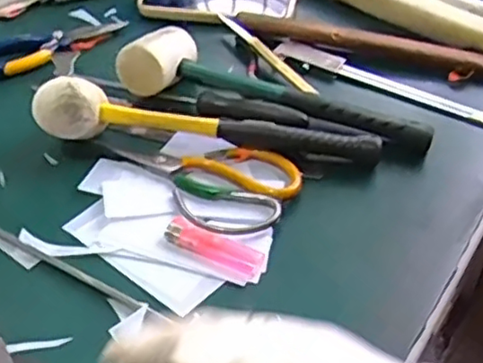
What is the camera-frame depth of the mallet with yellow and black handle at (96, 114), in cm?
53.5
